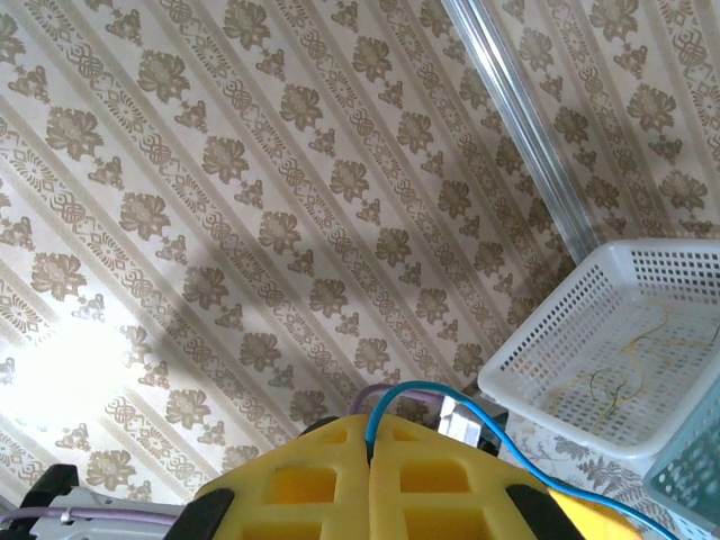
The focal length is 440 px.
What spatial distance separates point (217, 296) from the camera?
677 mm

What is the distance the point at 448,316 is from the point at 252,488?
0.770 meters

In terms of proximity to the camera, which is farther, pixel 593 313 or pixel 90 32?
pixel 593 313

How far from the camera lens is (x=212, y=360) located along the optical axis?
0.688 metres

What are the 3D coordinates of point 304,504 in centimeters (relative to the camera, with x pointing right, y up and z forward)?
(-0.8, -3.3, 6.1)

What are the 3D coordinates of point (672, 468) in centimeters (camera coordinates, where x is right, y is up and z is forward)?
(30.4, -19.6, 42.7)

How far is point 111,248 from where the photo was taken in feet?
2.034

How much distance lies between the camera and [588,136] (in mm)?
707

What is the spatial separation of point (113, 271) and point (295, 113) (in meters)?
0.355

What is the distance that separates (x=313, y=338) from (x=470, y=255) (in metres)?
0.322

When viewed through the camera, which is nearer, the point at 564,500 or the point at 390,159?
the point at 564,500

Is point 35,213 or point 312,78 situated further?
point 312,78

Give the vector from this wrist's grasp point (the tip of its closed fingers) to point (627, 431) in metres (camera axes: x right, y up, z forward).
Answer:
(0.332, -0.169, 0.456)

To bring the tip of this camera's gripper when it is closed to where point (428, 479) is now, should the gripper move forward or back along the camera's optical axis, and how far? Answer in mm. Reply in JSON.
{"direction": "back", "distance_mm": 21}

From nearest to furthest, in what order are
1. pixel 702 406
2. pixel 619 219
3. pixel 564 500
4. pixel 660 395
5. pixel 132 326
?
pixel 564 500, pixel 702 406, pixel 660 395, pixel 132 326, pixel 619 219

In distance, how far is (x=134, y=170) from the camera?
61.4cm

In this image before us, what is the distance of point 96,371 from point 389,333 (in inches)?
18.20

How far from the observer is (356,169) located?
716 millimetres

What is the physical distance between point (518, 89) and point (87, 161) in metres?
0.679

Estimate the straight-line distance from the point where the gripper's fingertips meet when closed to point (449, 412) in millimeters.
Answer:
220

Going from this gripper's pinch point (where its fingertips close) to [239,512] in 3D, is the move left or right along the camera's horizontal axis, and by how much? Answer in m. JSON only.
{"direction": "left", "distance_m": 0.018}

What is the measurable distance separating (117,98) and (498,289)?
0.698 meters

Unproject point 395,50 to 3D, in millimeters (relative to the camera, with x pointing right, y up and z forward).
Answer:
(52, 355, 706)

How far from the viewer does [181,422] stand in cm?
68.7

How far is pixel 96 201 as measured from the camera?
0.605 meters

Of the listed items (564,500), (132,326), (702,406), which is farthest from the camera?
(132,326)

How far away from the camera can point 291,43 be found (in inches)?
25.81
